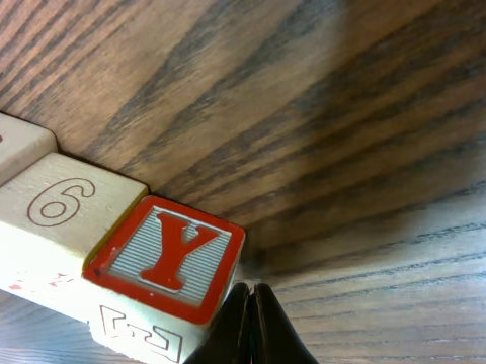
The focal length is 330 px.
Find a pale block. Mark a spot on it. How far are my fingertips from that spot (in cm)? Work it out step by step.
Where the fingertips would meet: at (248, 301), depth ≈ 9.5 cm
Pale block: at (39, 225), depth ≈ 7.6 cm
Ahead = object depth - fingertip depth = 7.6 - 9.5 = -1.9 cm
Right of the fingertips ≈ -4.8 cm
Down from the fingertips ≈ -2.4 cm
Distance = √(ahead² + right² + down²) = √((-1.9)² + (-4.8)² + (-2.4)²) = 5.7 cm
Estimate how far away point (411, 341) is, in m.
0.093
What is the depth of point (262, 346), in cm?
6.1
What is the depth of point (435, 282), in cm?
7.7
